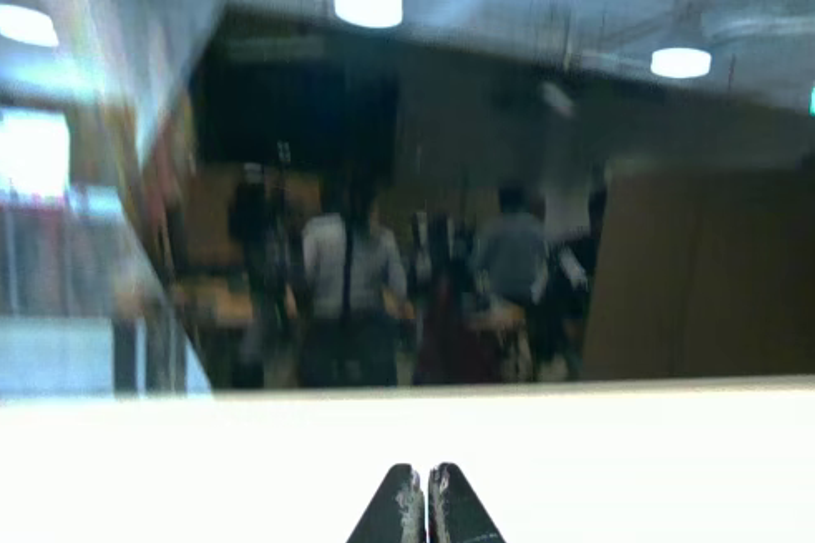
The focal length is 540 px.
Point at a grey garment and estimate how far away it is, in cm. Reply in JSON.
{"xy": [510, 251], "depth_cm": 68.3}
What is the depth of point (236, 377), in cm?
61.2
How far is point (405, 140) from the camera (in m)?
0.611
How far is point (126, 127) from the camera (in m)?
0.525
